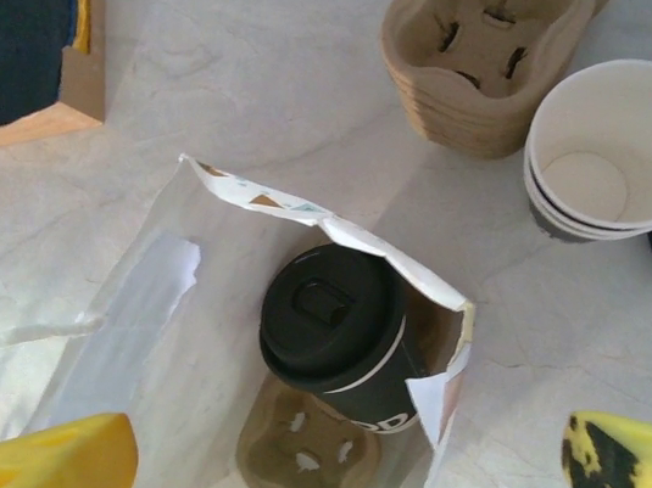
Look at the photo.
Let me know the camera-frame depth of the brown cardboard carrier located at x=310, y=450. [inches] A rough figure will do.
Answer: 15 inches.
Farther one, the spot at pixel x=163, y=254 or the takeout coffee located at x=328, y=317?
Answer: The takeout coffee located at x=328, y=317.
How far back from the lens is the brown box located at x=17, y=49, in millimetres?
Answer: 516 millimetres.
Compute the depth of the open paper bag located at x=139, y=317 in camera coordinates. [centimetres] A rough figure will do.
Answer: 19 centimetres.
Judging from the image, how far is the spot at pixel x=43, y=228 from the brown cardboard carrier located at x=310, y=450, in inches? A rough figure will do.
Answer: 15 inches.
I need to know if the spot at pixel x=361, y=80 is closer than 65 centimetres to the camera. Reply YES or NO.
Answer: YES.
